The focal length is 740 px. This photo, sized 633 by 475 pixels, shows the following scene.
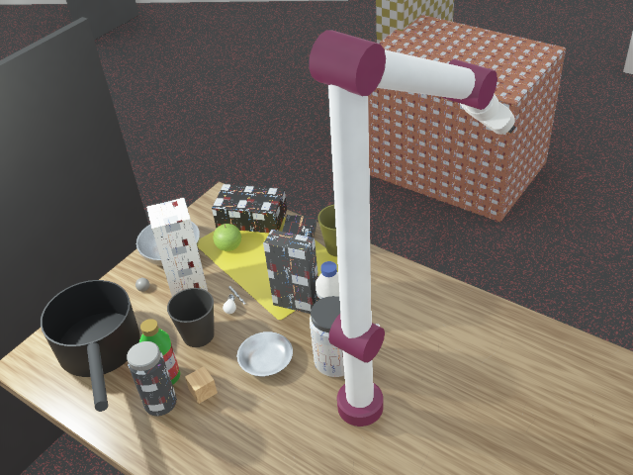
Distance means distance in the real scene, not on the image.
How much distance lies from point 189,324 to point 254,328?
148 millimetres

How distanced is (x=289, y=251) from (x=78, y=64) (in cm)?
81.5

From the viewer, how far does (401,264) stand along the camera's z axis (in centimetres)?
157.5

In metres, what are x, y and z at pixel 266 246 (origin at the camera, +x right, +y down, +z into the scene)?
(-0.095, 0.018, 1.398)

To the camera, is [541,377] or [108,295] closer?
[541,377]

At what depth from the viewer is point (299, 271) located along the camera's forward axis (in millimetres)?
1412

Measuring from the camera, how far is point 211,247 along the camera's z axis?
65.18 inches

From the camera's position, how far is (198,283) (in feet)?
4.962

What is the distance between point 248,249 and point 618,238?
5.368 feet

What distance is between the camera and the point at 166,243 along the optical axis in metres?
1.422

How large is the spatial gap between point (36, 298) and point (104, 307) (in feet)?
1.761

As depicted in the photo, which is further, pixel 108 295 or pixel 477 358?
pixel 108 295

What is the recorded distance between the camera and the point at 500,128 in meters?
1.226

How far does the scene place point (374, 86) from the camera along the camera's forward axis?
867 mm

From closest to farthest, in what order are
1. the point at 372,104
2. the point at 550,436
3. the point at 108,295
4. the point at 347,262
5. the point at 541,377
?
the point at 347,262
the point at 550,436
the point at 541,377
the point at 108,295
the point at 372,104

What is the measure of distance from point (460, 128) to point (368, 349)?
1.654 meters

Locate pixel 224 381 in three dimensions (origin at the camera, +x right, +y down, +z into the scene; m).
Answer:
(-0.173, 0.270, 1.378)

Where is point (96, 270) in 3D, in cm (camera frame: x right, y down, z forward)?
(-63.0, 9.5, 210.6)

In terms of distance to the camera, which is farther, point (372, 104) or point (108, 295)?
point (372, 104)

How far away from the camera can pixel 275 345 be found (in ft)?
4.678

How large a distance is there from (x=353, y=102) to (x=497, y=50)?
6.621ft

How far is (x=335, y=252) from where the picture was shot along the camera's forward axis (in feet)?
5.230

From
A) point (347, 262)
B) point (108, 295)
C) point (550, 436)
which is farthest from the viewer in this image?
point (108, 295)
